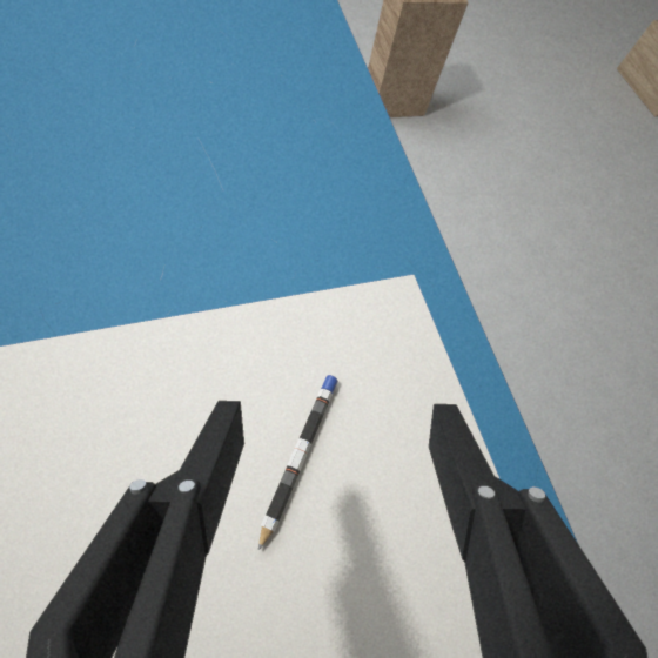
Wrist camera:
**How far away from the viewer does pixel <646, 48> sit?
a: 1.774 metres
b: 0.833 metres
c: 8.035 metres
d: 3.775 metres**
a

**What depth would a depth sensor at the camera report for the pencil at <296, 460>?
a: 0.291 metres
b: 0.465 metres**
a

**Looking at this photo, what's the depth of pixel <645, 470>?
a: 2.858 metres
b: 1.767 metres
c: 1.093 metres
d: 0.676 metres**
c

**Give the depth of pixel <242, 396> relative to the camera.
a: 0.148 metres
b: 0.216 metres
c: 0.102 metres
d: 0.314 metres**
d

